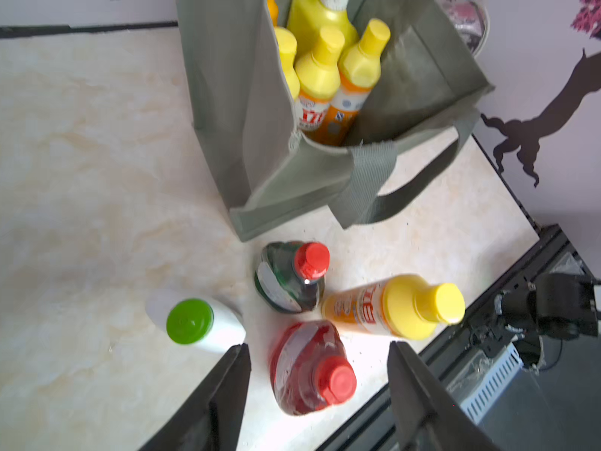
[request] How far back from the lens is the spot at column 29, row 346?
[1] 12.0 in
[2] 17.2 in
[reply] 1
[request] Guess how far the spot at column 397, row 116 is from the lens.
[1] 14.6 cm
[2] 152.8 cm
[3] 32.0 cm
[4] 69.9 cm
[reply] 3
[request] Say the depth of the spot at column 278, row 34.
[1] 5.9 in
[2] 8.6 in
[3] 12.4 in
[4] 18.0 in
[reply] 2
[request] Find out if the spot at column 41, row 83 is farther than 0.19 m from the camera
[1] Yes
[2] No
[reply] 1
